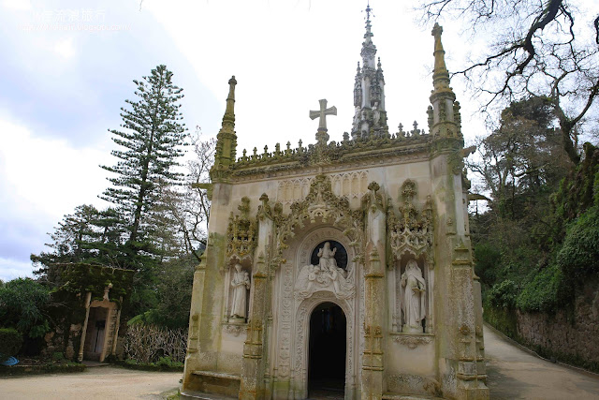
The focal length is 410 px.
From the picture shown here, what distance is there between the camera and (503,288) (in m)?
20.3

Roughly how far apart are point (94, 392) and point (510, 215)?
23.1m

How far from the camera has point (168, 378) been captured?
1573cm

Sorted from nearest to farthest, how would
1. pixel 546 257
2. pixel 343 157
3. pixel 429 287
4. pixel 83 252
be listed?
pixel 429 287
pixel 343 157
pixel 546 257
pixel 83 252

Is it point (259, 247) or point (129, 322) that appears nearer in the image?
point (259, 247)

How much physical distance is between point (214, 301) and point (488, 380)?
25.7 feet

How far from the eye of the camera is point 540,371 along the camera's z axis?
12.6 metres

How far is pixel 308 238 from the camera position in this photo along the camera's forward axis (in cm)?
1116

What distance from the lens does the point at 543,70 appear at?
888cm

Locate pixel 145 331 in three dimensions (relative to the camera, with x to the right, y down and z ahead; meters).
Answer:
(-7.43, 6.32, 19.64)

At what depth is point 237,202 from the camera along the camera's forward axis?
12.1m

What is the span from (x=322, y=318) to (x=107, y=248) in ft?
63.1

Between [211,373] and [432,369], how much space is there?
5.57 m

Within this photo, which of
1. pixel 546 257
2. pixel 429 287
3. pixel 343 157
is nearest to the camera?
pixel 429 287

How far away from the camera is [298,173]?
11.4 m

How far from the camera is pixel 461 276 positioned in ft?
27.8

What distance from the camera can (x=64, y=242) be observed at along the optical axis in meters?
31.4

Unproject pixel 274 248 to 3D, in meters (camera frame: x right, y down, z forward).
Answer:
(-0.67, 1.31, 10.93)

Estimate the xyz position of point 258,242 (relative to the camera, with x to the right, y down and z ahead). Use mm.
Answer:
(-1099, 1137, 10992)

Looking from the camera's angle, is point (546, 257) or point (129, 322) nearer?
point (546, 257)

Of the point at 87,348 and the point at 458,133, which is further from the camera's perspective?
the point at 87,348

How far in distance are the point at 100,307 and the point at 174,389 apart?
34.8 ft

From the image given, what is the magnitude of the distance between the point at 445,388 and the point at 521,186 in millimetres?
21601
